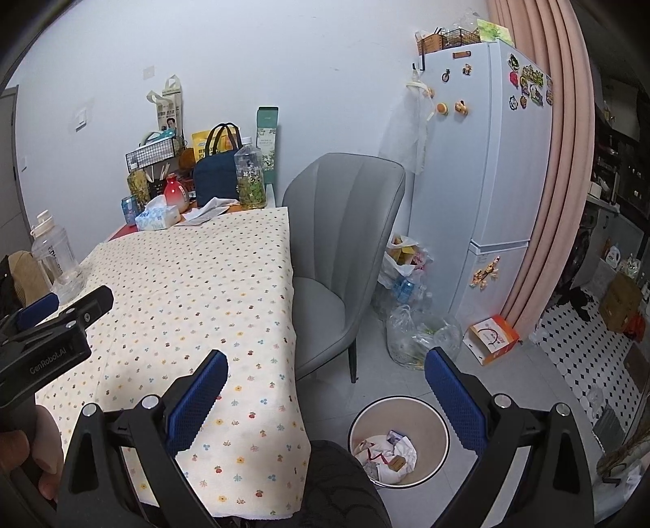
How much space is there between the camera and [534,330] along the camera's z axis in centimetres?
115.7

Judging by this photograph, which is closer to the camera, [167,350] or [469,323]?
[167,350]

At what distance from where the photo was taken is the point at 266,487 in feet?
0.53

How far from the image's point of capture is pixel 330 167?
80.3 centimetres

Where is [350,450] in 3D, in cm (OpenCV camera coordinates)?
(5.6, 37.6, 45.1)

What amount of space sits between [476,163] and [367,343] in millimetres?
981

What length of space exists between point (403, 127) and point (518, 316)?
3.894ft

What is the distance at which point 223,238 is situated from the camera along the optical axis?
57.5cm

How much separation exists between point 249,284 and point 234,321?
0.09 m

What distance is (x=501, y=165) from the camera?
66.7 centimetres

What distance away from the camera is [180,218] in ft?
2.42

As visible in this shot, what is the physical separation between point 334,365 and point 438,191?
0.95m

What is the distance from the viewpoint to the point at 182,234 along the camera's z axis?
2.002 ft

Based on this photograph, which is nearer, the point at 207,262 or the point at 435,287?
the point at 207,262

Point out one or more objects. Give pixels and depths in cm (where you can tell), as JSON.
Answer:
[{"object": "trash bin", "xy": [441, 431], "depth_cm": 47.9}, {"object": "orange-and-white box", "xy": [494, 339], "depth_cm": 105.0}, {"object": "dark patterned trouser leg", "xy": [337, 483], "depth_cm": 26.8}, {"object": "pink curtain", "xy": [567, 162]}]

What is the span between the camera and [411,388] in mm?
998

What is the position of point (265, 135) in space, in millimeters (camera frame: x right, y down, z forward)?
(-253, -612, 920)

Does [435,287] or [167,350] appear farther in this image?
[435,287]
